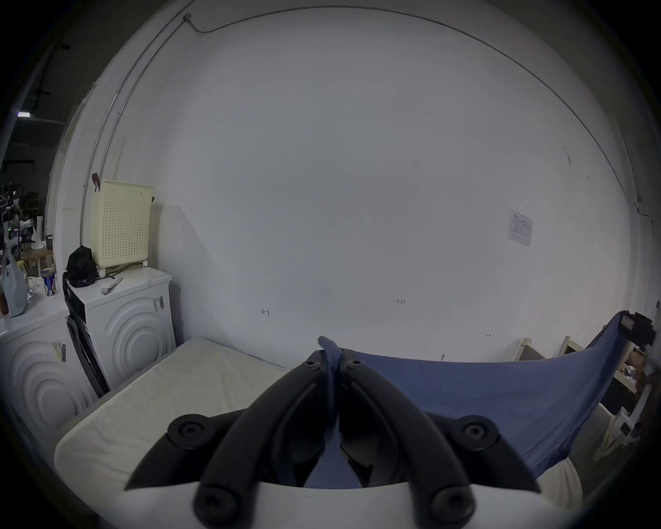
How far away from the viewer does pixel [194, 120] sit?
0.84 meters
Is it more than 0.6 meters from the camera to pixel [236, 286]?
yes
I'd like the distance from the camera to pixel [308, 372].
0.08 meters
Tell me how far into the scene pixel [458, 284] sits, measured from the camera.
0.84 meters
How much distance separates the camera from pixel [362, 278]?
0.88 meters
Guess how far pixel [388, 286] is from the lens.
0.87 meters
